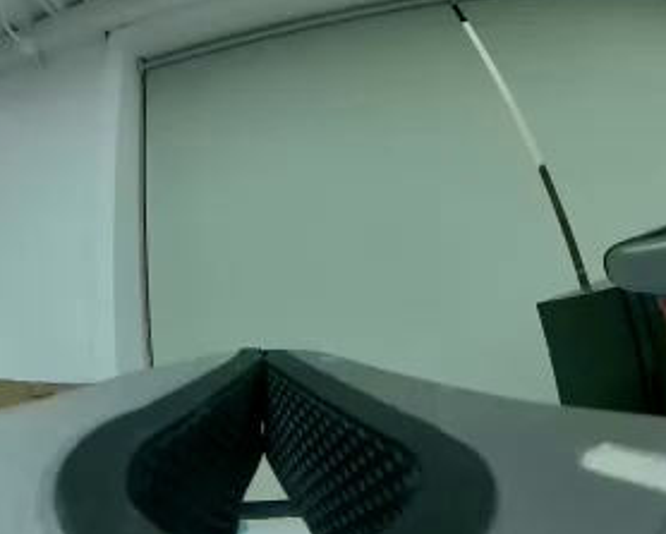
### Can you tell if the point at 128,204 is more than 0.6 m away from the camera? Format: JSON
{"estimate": true}

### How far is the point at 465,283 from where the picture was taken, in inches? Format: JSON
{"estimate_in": 54.8}

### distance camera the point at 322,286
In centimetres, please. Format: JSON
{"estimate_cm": 138.5}

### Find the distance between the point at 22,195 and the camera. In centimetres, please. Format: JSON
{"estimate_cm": 123.7}

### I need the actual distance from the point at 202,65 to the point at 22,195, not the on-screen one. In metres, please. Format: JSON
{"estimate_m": 1.095}

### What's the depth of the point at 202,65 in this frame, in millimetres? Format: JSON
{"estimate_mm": 1530}

